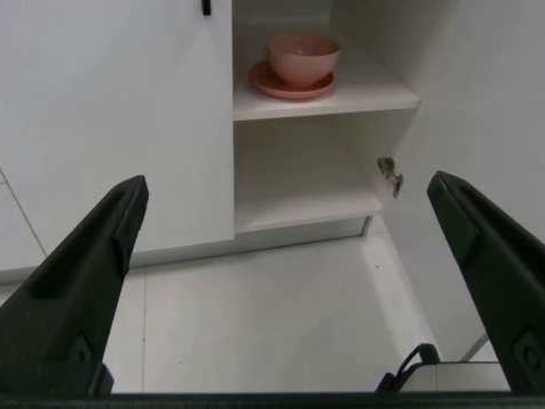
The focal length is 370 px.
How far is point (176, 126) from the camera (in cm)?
60.5
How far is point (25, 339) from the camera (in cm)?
6.9
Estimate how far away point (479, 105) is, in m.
0.589
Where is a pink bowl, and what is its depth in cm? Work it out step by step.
Pixel: (304, 58)
Opposite edges: (268, 60), (336, 60)
Apparent size = 336 − 268 = 68 px
Actual size ≈ 12.4 cm
Depth = focal length × actual size / apparent size = 370 × 12.4 / 68 = 67.5 cm
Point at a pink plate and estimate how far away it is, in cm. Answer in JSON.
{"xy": [267, 81], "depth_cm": 69.8}
